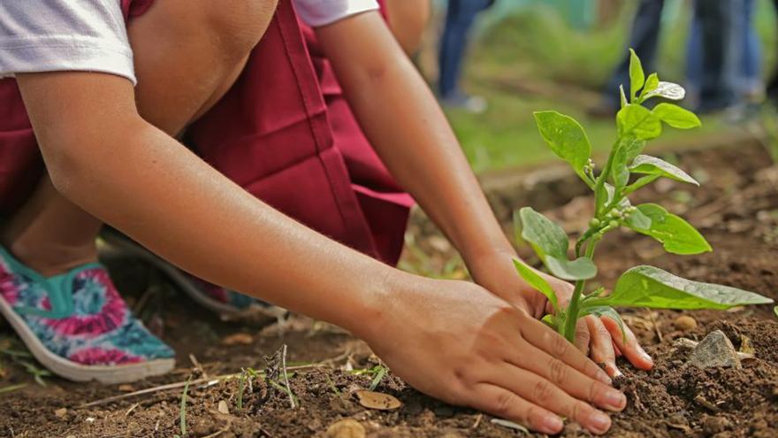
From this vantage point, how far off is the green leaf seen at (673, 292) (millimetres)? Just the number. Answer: 840
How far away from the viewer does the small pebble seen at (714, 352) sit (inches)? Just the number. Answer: 36.3
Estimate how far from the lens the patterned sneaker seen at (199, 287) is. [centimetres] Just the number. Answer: 126.3
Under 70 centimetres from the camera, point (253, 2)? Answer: no
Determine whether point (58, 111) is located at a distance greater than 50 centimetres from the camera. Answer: yes
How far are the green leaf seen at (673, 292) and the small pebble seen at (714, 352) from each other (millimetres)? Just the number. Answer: 101
